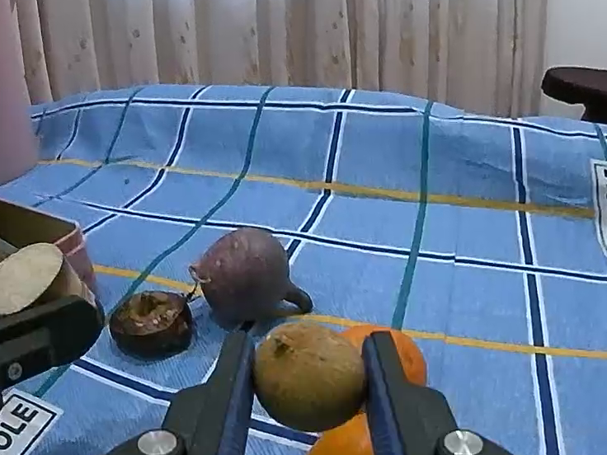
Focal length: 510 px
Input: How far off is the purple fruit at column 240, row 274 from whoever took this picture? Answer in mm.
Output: Maybe 247 millimeters.
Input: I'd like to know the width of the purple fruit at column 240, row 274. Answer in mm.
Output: Probably around 46 millimeters.
